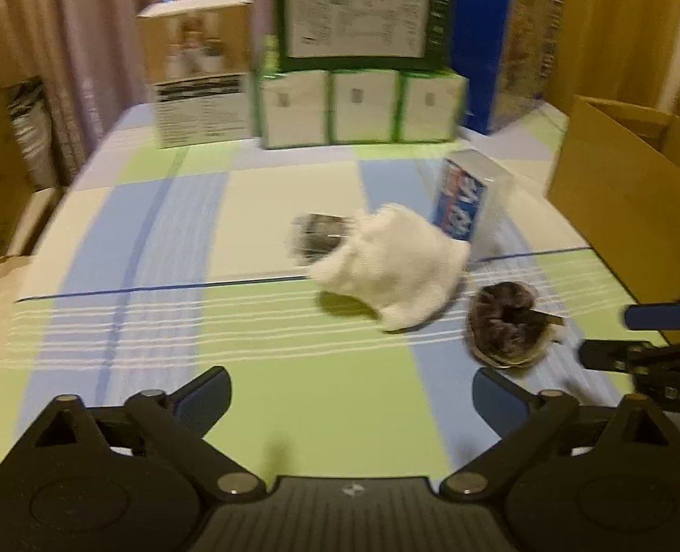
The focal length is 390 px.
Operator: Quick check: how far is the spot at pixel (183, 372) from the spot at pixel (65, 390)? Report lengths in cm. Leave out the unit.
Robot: 9.9
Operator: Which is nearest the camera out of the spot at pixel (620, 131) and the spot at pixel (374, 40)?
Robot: spot at pixel (620, 131)
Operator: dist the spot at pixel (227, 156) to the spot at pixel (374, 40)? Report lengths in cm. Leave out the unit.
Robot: 22.2
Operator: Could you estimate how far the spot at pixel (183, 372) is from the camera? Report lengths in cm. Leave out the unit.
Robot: 24.8
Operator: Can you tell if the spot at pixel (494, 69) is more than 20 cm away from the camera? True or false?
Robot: true
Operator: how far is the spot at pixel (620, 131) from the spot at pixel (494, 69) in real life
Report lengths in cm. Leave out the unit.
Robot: 23.3
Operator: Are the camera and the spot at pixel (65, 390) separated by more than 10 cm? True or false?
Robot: true
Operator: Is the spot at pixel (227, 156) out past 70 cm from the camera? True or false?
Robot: false
